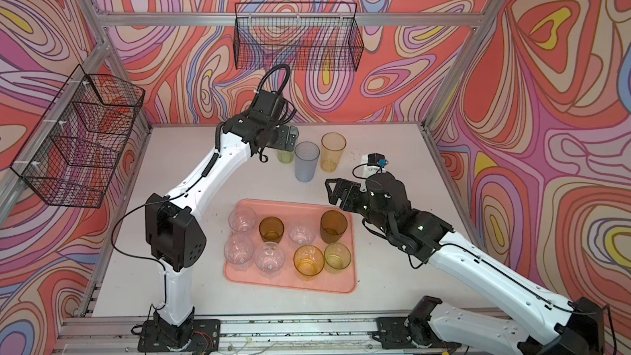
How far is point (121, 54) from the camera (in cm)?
101.1
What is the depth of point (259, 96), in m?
0.654
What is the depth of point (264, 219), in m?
0.868
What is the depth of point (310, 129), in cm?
127.1
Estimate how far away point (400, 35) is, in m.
0.987
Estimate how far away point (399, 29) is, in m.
0.968
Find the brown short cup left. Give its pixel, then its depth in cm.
(271, 227), 87.2 cm
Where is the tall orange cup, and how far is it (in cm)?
(333, 144), 98.9 cm
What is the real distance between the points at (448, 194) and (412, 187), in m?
0.121
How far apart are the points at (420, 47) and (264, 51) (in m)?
0.539
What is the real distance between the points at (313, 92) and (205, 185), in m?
0.762
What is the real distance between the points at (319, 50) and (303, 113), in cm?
28.6
